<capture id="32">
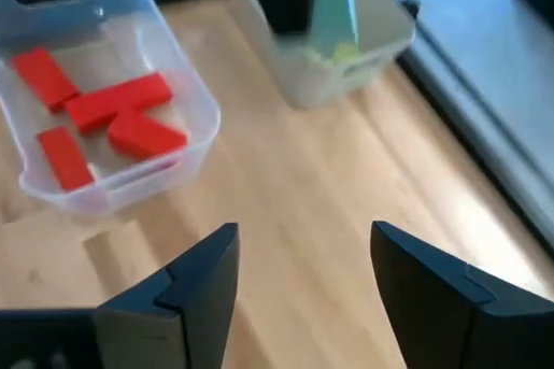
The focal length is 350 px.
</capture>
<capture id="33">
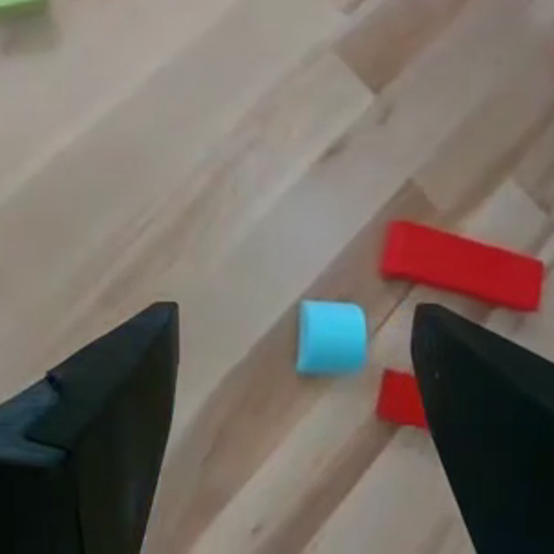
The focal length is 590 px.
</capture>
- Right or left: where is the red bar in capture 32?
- Left
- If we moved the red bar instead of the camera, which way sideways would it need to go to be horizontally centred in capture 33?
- Left
